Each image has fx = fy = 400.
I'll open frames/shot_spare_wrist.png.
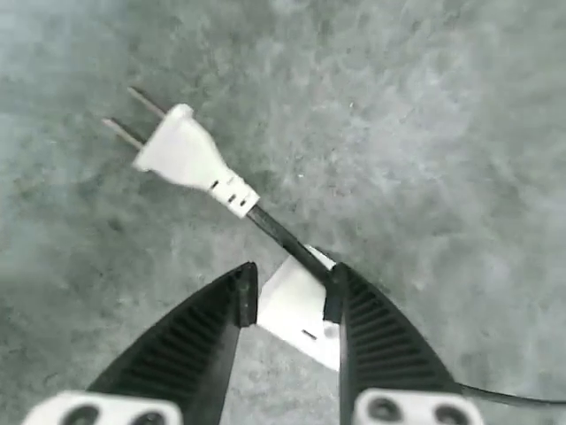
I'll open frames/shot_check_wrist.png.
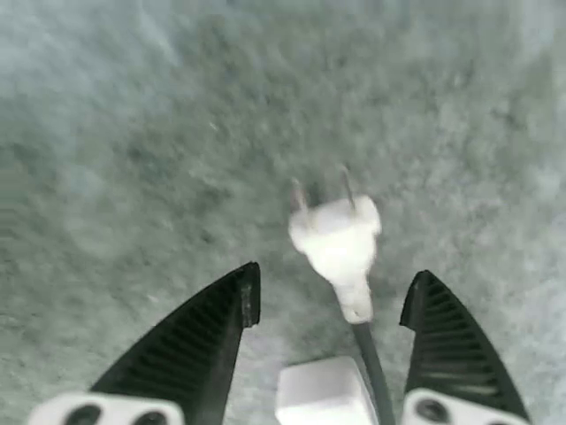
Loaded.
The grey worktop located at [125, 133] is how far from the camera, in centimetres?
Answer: 10.8 cm
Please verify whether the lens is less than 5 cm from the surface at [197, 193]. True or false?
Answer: false
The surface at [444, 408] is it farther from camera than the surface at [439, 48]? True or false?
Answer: false
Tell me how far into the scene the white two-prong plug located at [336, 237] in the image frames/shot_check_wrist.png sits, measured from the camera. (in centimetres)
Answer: 11.0 cm
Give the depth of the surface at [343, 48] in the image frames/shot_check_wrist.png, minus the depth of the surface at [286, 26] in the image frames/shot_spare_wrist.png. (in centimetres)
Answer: -2.7 cm
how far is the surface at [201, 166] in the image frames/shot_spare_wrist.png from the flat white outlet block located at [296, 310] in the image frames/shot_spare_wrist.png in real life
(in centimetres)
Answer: 6.7 cm
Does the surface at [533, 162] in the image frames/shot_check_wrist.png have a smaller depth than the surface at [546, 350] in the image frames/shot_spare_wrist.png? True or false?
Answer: true
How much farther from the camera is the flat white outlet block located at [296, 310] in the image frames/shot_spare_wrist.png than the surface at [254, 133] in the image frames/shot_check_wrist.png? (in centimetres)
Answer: 4.9 cm
